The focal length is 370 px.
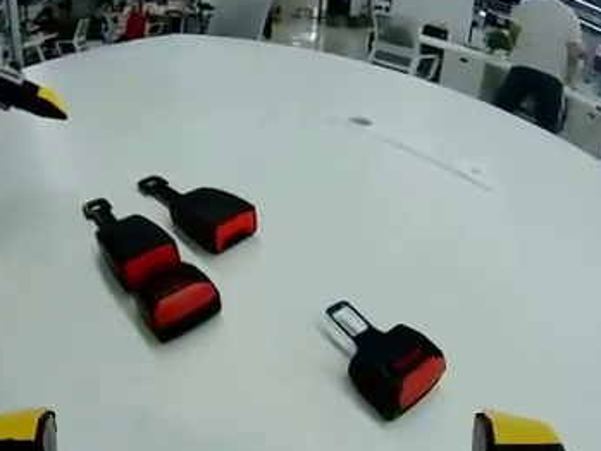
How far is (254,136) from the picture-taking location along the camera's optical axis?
1.826ft

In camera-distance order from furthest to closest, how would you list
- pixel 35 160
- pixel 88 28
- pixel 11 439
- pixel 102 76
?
pixel 88 28 > pixel 102 76 > pixel 35 160 > pixel 11 439

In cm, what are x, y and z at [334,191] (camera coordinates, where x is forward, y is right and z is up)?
(43.4, 4.1, 4.0)

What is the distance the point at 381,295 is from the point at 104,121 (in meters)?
0.576

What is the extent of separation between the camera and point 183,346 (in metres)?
0.226

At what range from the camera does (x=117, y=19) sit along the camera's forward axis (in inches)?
145.50

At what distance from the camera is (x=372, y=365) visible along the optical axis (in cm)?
20.4

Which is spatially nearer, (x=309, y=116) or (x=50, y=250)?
(x=50, y=250)

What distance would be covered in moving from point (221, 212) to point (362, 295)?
0.136 m

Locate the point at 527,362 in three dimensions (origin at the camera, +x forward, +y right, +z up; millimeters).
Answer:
(245, 192, -104)

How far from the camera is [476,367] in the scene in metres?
0.238

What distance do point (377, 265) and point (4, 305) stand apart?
1.077ft

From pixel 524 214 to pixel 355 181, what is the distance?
0.263 meters

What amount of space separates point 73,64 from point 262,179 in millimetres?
1242

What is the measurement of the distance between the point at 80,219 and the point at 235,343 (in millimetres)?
228

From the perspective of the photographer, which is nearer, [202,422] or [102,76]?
[202,422]

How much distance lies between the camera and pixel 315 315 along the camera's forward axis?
0.872 ft

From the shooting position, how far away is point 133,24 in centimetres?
378.4

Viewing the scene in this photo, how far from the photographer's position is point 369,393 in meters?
0.204

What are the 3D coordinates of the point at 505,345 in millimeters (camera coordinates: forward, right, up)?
(259, 174, -92)

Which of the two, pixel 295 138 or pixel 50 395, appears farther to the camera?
pixel 295 138

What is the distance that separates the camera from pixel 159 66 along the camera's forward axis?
3.228ft

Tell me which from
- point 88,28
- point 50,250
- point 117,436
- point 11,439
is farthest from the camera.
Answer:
point 88,28
